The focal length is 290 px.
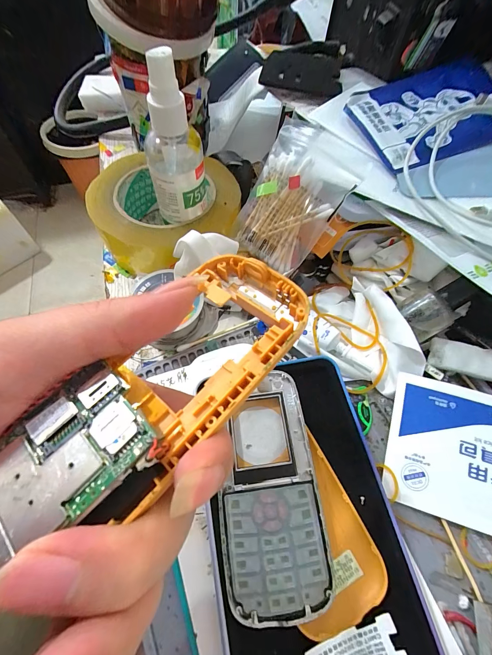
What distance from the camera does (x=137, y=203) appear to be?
27.6 centimetres

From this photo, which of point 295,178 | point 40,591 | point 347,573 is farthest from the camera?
point 295,178

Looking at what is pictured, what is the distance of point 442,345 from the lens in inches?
8.43

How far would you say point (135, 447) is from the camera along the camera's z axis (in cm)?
8.0

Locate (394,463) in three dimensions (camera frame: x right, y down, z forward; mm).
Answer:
(94, 87, 187)

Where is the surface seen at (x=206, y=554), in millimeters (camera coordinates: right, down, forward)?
(-22, 123, 159)

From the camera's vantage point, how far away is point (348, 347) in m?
0.210

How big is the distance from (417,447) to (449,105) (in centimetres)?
28.5

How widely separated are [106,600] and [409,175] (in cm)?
28.8

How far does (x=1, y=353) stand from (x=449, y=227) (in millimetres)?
257

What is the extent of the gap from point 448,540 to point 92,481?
0.673ft

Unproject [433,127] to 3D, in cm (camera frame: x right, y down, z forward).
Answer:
(15.4, -16.4, 24.1)

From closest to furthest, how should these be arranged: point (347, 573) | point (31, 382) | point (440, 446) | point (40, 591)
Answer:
point (40, 591) < point (31, 382) < point (347, 573) < point (440, 446)

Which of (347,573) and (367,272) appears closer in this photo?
(347,573)

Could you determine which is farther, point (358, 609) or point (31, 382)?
point (358, 609)

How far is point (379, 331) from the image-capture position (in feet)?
0.740

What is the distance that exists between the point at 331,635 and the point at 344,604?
14 mm

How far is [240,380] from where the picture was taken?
0.097 meters

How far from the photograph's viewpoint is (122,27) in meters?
0.216

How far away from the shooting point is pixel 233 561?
5.73 inches

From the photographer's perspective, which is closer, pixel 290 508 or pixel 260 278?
pixel 260 278

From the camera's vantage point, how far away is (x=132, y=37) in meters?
0.219

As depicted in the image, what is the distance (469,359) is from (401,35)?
0.326 meters
